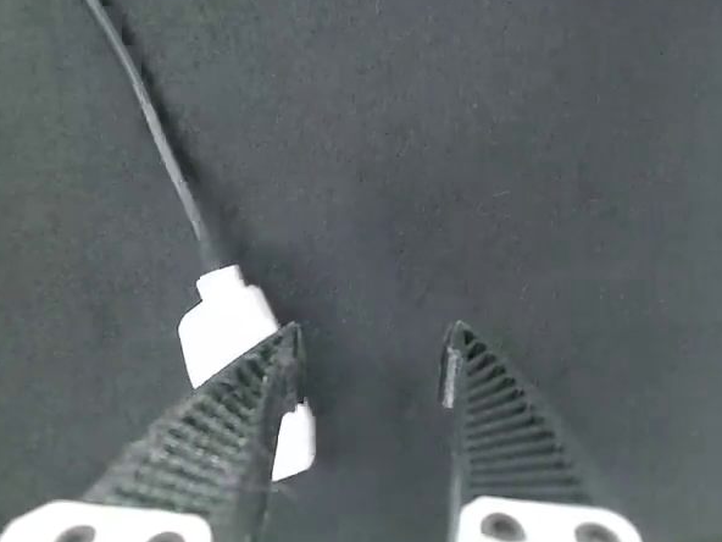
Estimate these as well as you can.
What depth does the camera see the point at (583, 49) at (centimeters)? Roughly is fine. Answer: 17 cm.
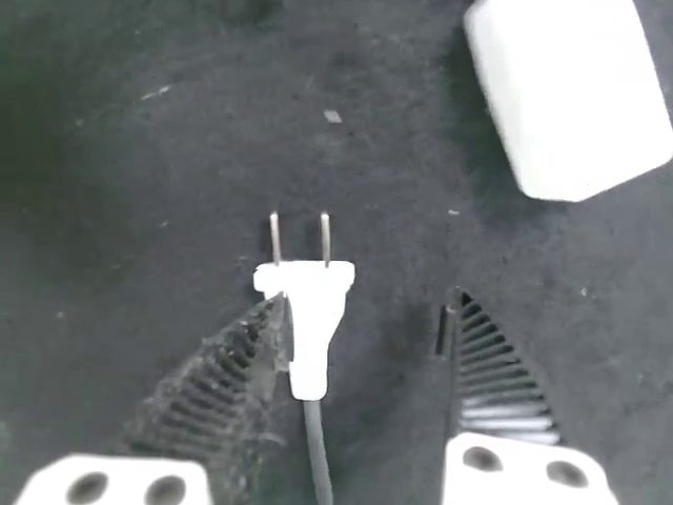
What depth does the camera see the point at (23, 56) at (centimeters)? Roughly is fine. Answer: 11 cm.
